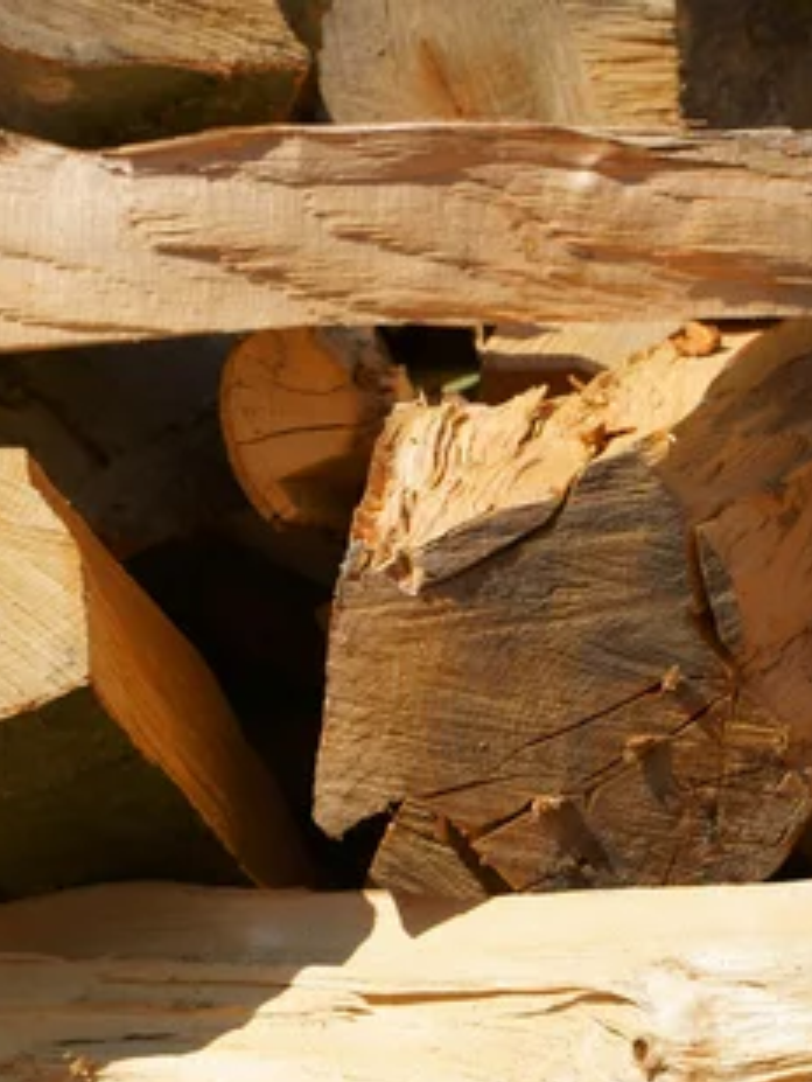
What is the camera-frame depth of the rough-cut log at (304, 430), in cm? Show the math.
Edge pixels: (316, 327), (316, 530)
True span across the view ~ 18.7 cm
Span in pixels = 530 - 327 = 203 px
Focal length ~ 2620 px
Depth = focal length * true span / span in pixels = 2620 * 18.7 / 203 = 241.3 cm
